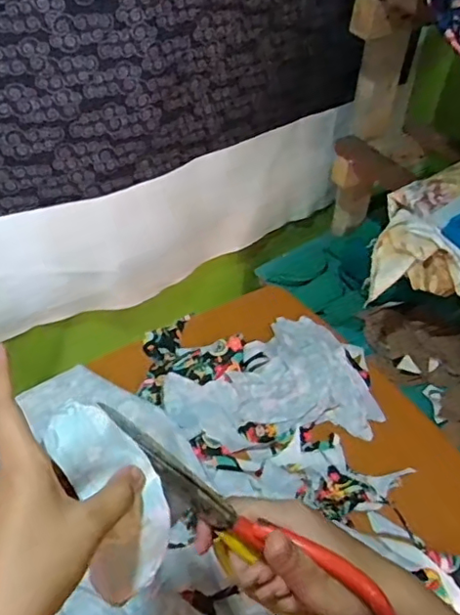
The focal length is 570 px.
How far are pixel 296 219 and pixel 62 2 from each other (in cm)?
60.2

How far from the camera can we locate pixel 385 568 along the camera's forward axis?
0.358 meters

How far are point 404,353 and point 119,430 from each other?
660 millimetres

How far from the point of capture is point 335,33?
0.847m

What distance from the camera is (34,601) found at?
0.872ft

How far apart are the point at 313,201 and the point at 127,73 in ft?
1.609

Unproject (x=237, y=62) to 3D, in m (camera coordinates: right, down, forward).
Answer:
(0.011, -0.346, 0.791)

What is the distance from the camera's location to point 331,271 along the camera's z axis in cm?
105.1

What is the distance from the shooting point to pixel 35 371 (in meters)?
0.991

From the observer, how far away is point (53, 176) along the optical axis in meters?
0.744

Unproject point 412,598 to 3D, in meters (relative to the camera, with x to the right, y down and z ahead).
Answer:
(0.109, 0.173, 0.348)

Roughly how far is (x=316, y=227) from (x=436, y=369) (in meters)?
0.369

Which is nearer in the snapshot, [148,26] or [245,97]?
[148,26]

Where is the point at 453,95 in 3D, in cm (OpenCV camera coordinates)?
(45.5, -43.2, 114.4)

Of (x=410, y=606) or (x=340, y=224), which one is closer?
(x=410, y=606)

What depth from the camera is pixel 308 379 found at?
2.441ft

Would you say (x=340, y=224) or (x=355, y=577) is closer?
(x=355, y=577)

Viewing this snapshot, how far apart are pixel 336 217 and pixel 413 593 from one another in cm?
82.8

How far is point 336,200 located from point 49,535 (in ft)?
2.935

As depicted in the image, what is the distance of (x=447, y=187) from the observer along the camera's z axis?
724 millimetres

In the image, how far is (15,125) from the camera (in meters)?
0.678

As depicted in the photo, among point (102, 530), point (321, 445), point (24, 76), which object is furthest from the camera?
point (321, 445)

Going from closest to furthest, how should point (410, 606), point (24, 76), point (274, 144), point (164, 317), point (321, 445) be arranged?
point (410, 606) < point (24, 76) < point (321, 445) < point (274, 144) < point (164, 317)
